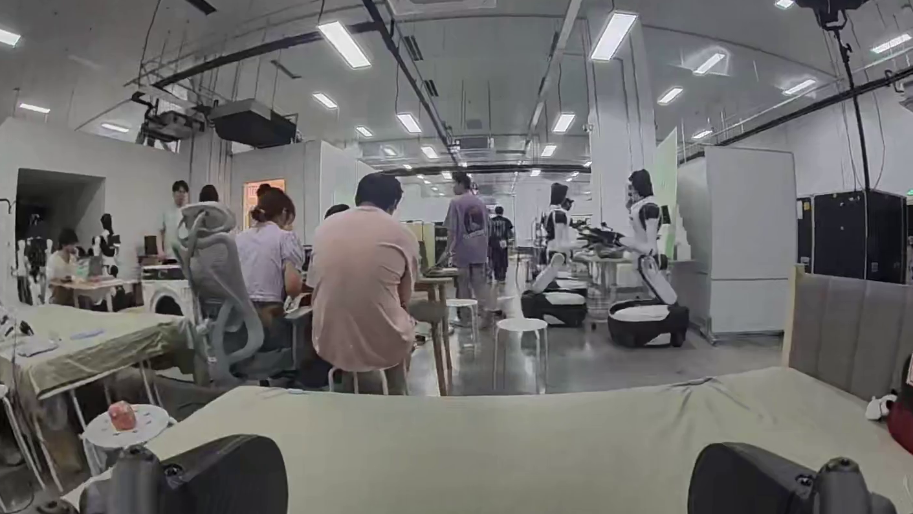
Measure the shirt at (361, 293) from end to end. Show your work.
Real size ≈ 66.2 cm
Opposite edges: (357, 370), (366, 205)
Apparent size = √((366 - 357)² + (370 - 205)²) = 165 px
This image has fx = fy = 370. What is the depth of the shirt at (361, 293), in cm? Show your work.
Depth = focal length × real size / apparent size = 370 × 66.2 / 165 = 148.4 cm
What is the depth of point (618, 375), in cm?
240.7
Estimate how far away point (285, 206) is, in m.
1.753
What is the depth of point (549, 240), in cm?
393.8
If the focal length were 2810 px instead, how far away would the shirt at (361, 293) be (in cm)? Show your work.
Depth = focal length × real size / apparent size = 2810 × 66.2 / 165 = 1127.4 cm
